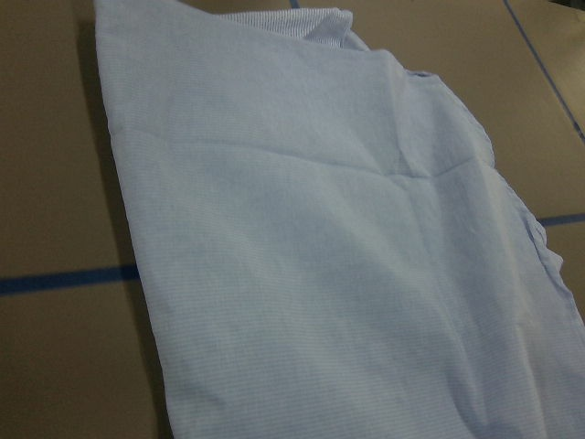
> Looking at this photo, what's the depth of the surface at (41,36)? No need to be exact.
The depth is 29 centimetres.
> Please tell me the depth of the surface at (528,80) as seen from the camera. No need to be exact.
That's 56 centimetres.
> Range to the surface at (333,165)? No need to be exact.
It's 34 centimetres away.
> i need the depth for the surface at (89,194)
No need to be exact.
26 centimetres, roughly.
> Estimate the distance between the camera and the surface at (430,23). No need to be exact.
It's 52 centimetres away.
